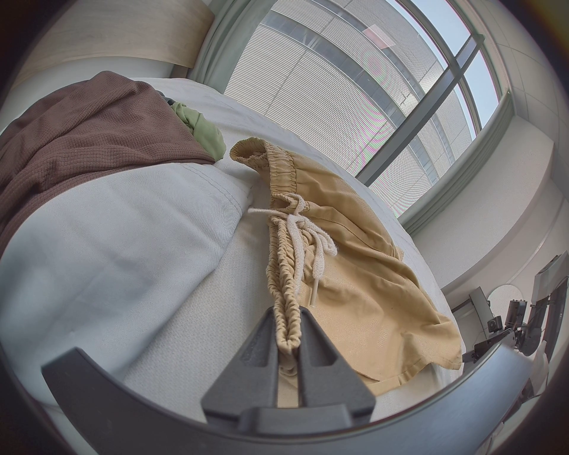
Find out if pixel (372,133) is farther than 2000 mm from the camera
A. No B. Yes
A. No
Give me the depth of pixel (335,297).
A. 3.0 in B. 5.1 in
B. 5.1 in
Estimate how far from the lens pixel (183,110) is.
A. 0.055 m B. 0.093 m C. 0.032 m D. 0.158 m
D. 0.158 m
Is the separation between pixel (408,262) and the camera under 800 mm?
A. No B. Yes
B. Yes
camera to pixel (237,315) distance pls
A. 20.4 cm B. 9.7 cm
B. 9.7 cm
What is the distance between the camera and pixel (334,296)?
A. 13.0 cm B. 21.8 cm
A. 13.0 cm
